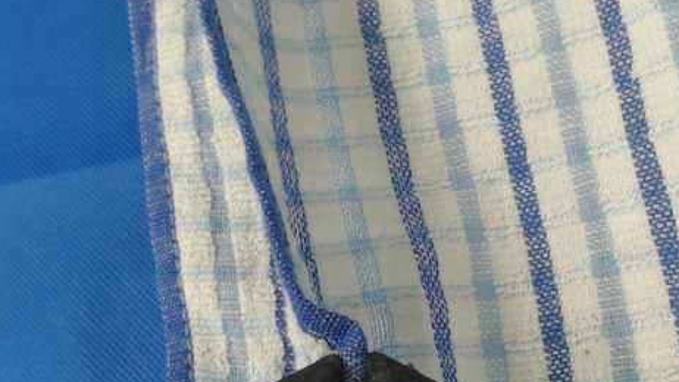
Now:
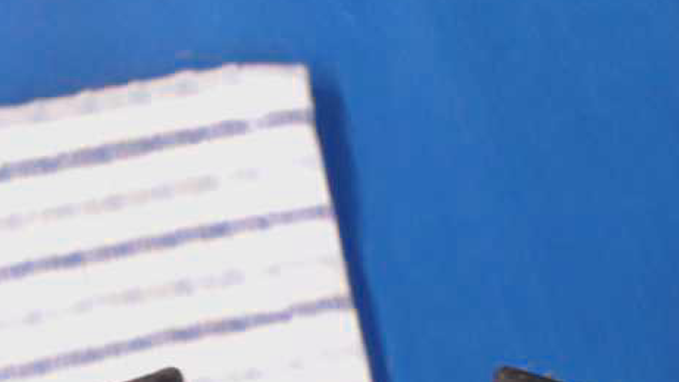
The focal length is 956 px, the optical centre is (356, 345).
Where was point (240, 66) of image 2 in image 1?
out of view
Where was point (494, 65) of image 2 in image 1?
out of view
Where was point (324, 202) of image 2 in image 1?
out of view
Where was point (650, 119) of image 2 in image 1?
out of view
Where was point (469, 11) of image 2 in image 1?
out of view
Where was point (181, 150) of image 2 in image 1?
out of view
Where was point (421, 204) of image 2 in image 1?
out of view
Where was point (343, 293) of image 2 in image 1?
out of view
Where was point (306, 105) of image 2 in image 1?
out of view
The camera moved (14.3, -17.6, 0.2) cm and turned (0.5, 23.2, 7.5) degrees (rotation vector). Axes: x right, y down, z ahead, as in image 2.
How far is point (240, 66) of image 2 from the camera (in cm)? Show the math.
In image 1: out of view, so can't triangulate
Depth by eye ≈ 27.3 cm
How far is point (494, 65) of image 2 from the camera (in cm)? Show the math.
In image 1: out of view, so can't triangulate
Depth by eye ≈ 29.2 cm
